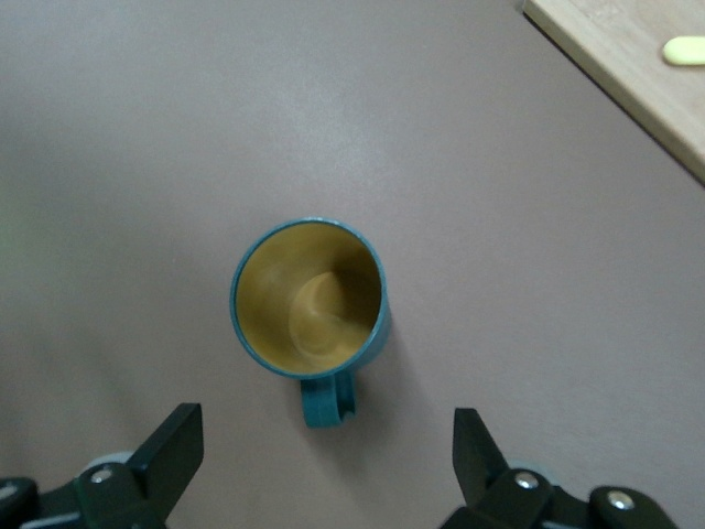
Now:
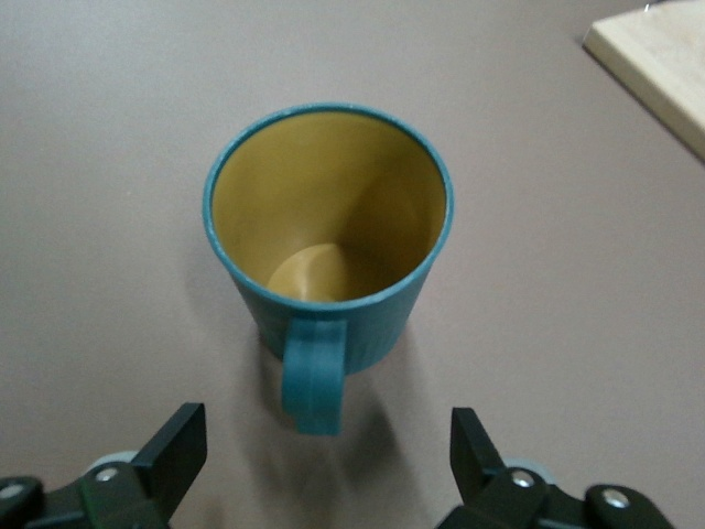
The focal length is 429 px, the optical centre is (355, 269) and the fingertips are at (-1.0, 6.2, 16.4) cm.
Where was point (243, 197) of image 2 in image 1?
[255, 290]
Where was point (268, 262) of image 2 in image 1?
[283, 308]
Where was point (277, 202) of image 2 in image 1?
[279, 272]
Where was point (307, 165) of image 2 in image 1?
[293, 247]
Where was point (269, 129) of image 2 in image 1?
[260, 248]
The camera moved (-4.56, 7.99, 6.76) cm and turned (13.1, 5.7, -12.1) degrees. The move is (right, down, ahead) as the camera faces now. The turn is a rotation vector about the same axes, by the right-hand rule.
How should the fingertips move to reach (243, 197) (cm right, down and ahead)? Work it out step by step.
Same point in image 1: (255, 290)
Lens distortion: small
Corrected for the turn = (255, 290) rotated by (-13.1, -5.7, 12.1) degrees = (192, 365)
Parallax in y = 365 - 197 = 168 px
Pixels from centre = 365 - 269 = 96 px
Depth = (focal length · move down - pixels from centre · move ahead) / parallax = (429 · 7.99 - 96 · 6.76) / 168 = (3427.71 - 648.96) / 168 = 2778.75 / 168 = 16.5 cm
Right of the camera = (x - centre x) · depth / focal length = (243 - 355) · 16.5 / 429 = -4.3 cm
Down from the camera = (y - centre y) · depth / focal length = (197 - 269) · 16.5 / 429 = -2.8 cm
Offset = (right, down, depth) - fingertips = (-4.3, -2.8, 16.5) - (-1.0, 6.2, 16.4) = (-3.3, -9.0, 0.1) cm
Would the fingertips close on that exact spot? no
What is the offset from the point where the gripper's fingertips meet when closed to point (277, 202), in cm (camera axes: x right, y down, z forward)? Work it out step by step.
Same point in image 1: (279, 272)
Lens distortion: small
Corrected for the turn = (279, 272) rotated by (-13.1, -5.7, 12.1) degrees = (222, 351)
Parallax in y = 351 - 202 = 149 px
Pixels from centre = 351 - 269 = 82 px
Depth = (focal length · move down - pixels from centre · move ahead) / parallax = (429 · 7.99 - 82 · 6.76) / 149 = (3427.71 - 554.32) / 149 = 2873.39 / 149 = 19.3 cm
Right of the camera = (x - centre x) · depth / focal length = (277 - 355) · 19.3 / 429 = -3.5 cm
Down from the camera = (y - centre y) · depth / focal length = (202 - 269) · 19.3 / 429 = -3.0 cm
Offset = (right, down, depth) - fingertips = (-3.5, -3.0, 19.3) - (-1.0, 6.2, 16.4) = (-2.5, -9.2, 2.9) cm
Would the fingertips close on that exact spot? no
